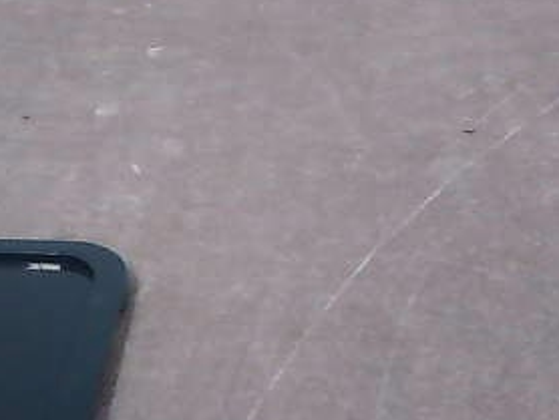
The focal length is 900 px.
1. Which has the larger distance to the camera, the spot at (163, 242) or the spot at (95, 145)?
the spot at (95, 145)
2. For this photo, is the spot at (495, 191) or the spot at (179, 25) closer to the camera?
the spot at (495, 191)
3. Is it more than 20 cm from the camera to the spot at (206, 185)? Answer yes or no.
yes
